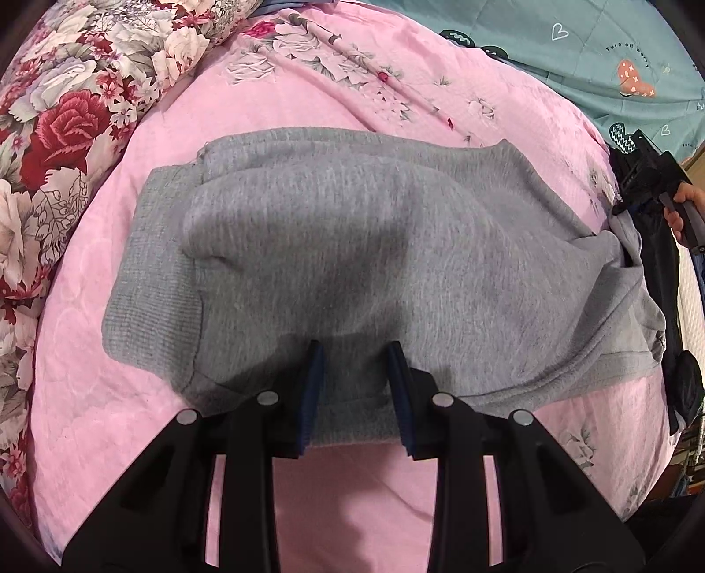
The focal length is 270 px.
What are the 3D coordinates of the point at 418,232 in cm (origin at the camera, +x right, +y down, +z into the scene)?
(3.1, -2.2, 12.3)

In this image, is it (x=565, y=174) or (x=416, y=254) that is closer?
(x=416, y=254)

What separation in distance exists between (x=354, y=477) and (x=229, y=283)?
108 millimetres

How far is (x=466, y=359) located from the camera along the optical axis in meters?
0.13

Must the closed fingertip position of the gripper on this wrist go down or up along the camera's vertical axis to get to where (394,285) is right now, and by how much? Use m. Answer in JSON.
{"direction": "up", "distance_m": 0.033}

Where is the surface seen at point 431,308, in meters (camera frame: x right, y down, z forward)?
(0.038, 0.013, 0.125)

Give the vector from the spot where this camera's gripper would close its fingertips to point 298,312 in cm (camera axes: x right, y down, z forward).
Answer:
(-2.2, -2.1, -1.8)

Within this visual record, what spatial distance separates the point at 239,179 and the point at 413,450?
0.13 meters

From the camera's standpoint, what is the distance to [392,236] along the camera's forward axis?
11.8cm

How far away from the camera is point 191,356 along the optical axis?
0.10 metres

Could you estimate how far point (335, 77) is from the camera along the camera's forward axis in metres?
0.22

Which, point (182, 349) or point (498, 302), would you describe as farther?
point (498, 302)

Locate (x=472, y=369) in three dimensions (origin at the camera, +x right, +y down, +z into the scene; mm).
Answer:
(65, 48, 129)

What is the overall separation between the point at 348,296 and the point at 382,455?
81 mm

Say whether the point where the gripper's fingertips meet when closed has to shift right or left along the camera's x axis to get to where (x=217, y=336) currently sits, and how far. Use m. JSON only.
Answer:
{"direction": "left", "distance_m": 0.056}

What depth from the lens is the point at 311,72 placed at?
0.21 m

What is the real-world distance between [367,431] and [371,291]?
2.47 inches

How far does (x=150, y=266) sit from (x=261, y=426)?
0.09 metres

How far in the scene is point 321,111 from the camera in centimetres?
19.7

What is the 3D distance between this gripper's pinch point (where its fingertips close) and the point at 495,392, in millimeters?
90

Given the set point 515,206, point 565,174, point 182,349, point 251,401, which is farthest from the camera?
point 565,174

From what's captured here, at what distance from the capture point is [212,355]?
0.10 metres

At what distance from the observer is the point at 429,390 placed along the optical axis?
0.272 ft

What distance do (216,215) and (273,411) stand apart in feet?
0.26

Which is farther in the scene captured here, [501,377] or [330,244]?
[501,377]

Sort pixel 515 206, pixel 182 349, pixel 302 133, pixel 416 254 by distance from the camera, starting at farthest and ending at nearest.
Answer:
pixel 515 206, pixel 302 133, pixel 416 254, pixel 182 349

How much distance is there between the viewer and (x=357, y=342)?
0.379 ft
